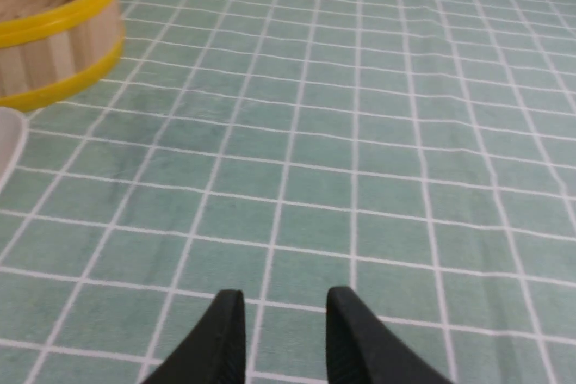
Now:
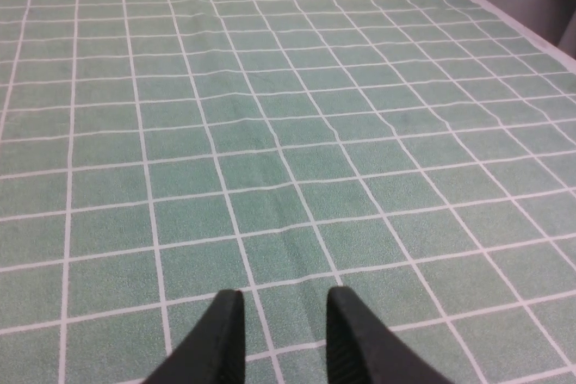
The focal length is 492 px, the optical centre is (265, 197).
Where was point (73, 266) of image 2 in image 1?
[277, 253]
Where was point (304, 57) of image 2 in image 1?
[538, 98]
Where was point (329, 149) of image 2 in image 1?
[551, 201]
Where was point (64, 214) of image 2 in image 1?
[275, 203]
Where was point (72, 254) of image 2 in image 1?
[277, 242]
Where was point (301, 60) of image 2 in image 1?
[533, 100]
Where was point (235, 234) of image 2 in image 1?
[433, 266]
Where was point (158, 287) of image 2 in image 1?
hidden
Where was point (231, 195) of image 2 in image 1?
[436, 225]
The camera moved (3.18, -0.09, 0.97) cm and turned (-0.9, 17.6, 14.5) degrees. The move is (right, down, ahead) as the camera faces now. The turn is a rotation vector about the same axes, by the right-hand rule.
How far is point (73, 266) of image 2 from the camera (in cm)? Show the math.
Same point in image 1: (277, 253)
Lens distortion: small
With the camera's turn undone = (277, 253) rotated by (0.9, -17.6, -14.5) degrees = (137, 262)
Disparity in x = 137 - 73 = 64 px
Pixels from centre = 137 - 265 = -128 px
Depth = (focal length * move right - pixels from centre * move ahead) / disparity = (492 * 3.18 - (-128) * 0.97) / 64 = (1564.56 - (-124.16)) / 64 = 1688.72 / 64 = 26.4 cm
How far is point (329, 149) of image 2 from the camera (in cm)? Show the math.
Same point in image 1: (551, 201)
Lens distortion: small
With the camera's turn undone = (551, 201) rotated by (0.9, -17.6, -14.5) degrees = (368, 147)
Disparity in x = 368 - 329 = 39 px
Pixels from centre = 368 - 265 = 103 px
Depth = (focal length * move right - pixels from centre * move ahead) / disparity = (492 * 3.18 - 103 * 0.97) / 39 = (1564.56 - 99.91) / 39 = 1464.65 / 39 = 37.6 cm
